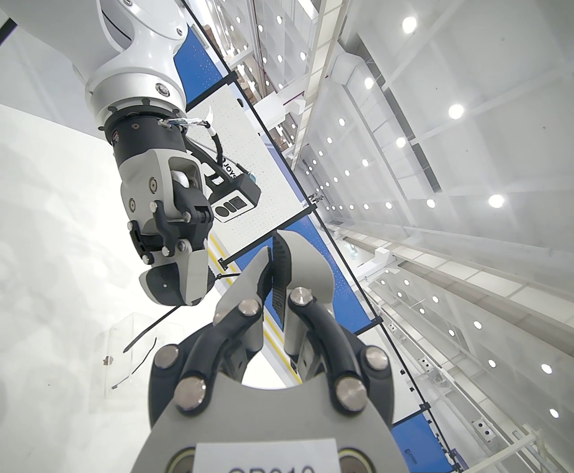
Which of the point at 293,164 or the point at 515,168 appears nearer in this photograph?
the point at 515,168

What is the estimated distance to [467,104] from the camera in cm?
277.1

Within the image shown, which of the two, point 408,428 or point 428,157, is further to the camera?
point 428,157

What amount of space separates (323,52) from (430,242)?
4.44 metres

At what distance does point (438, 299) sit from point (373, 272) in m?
1.50

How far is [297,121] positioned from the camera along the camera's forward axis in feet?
19.42

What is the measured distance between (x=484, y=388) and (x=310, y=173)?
662.9 cm

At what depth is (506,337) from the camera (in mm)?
3439

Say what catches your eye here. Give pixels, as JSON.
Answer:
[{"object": "zip tie", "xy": [232, 275]}]

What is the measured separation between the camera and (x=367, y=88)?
4.15 meters

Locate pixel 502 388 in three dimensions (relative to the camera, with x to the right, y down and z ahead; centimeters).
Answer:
(439.6, 304.1, 392.9)

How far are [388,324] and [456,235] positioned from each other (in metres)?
2.79

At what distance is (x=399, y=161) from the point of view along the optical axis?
14.955 feet

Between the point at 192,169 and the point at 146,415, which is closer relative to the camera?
the point at 192,169

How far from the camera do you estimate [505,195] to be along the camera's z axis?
9.772 feet

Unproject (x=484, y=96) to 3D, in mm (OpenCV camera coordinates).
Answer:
(2571, -1744, 2525)

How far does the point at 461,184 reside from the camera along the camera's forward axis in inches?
140.34

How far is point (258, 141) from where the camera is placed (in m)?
1.68
